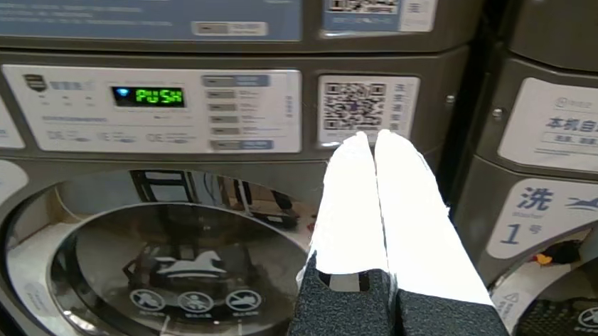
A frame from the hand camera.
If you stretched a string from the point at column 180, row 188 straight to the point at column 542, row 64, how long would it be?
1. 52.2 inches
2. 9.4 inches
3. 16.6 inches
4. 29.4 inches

3

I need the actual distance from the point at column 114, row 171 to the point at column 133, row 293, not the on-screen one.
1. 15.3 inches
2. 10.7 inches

2

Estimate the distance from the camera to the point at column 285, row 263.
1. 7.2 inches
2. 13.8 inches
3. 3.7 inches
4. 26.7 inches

4

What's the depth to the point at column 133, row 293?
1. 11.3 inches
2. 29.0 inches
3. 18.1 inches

2

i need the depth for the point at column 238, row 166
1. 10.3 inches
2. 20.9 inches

2

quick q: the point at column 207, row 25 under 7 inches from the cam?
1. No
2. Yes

1

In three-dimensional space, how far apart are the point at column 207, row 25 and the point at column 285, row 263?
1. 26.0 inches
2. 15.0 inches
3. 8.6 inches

2

